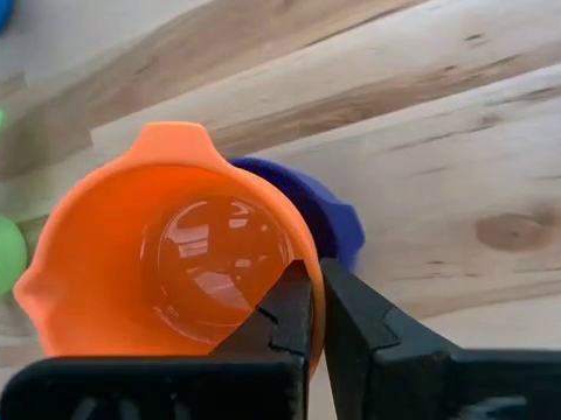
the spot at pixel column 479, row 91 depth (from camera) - 17 cm
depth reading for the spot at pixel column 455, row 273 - 18 cm
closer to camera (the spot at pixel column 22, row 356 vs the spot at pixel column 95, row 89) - The spot at pixel column 95, row 89
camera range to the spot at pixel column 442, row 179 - 18 cm
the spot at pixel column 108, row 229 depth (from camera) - 12 cm
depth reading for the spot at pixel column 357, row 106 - 19 cm
